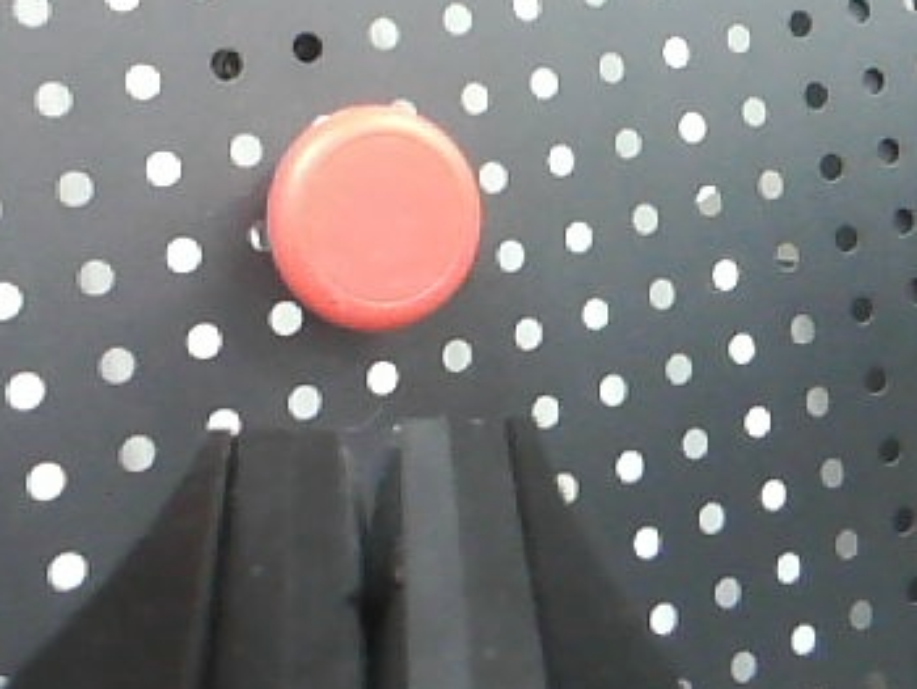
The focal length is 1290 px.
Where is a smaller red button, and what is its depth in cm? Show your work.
Position in the image: (375, 223)
Opposite edges: (294, 138), (451, 295)
Size in the image = sqrt((451 - 294)**2 + (295 - 138)**2) = 222 px
Real size ~ 3.9 cm
Distance from the camera = focal length * real size / size in the image = 1290 * 3.9 / 222 = 22.7 cm
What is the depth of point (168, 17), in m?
0.228
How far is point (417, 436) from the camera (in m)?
0.105
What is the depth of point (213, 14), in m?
0.230
